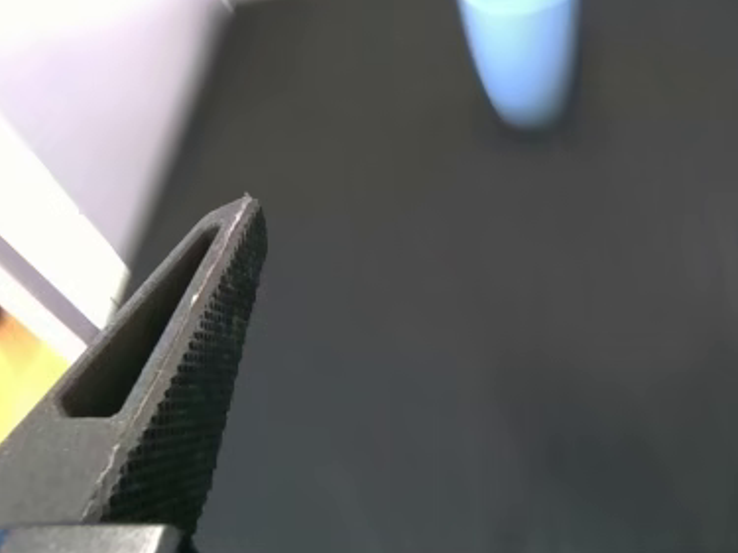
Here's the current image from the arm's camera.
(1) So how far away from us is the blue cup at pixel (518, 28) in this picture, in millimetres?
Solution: About 388 mm
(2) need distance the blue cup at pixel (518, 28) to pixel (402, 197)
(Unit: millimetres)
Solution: About 135 mm
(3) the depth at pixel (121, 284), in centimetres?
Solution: About 47.4 cm
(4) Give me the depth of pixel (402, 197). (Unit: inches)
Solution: About 17.4 in
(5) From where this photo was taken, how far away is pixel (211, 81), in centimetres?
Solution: About 59.8 cm
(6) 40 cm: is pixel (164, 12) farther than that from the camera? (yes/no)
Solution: Yes
